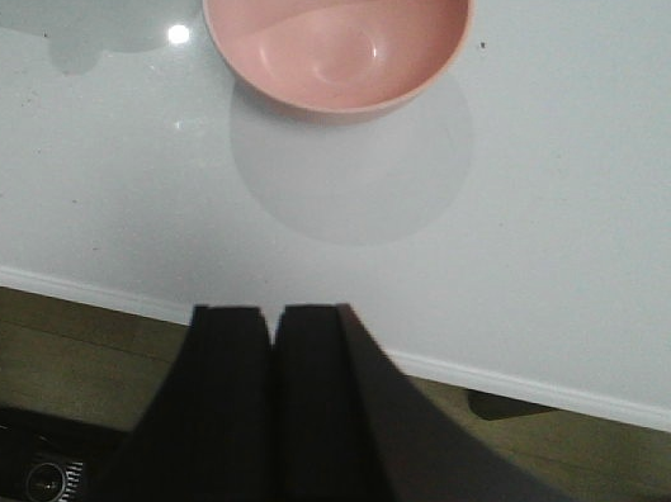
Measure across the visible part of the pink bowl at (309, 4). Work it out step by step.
Actual size ≈ 13.4 cm
Edges: (204, 4), (471, 4)
Size in the image = 471 - 204 = 267 px
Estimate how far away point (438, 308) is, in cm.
31.9
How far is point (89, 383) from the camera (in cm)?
104.5
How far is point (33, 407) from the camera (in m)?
1.033
